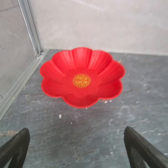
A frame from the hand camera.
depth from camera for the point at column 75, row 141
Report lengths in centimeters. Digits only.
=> 21.1
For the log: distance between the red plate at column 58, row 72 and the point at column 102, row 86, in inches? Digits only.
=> 6.1
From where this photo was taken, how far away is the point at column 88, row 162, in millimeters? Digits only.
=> 189
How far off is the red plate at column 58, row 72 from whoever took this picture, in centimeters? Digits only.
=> 33.3
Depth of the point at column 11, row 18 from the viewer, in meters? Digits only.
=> 0.331
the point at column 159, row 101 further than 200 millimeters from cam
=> Yes
